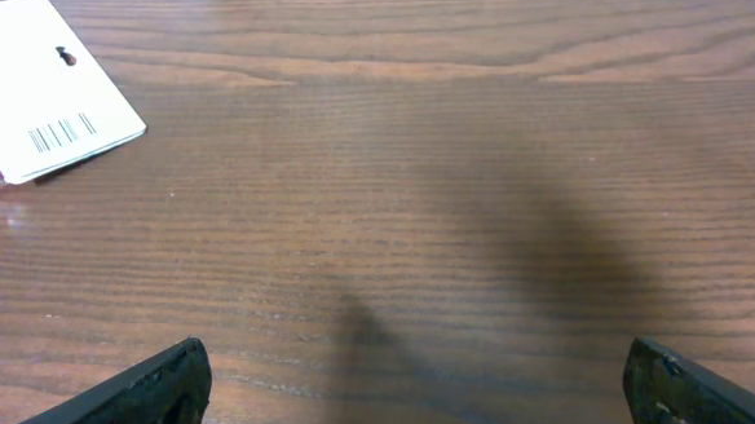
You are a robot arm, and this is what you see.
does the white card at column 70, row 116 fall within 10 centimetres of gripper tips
no
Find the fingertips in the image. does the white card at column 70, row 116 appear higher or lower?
higher
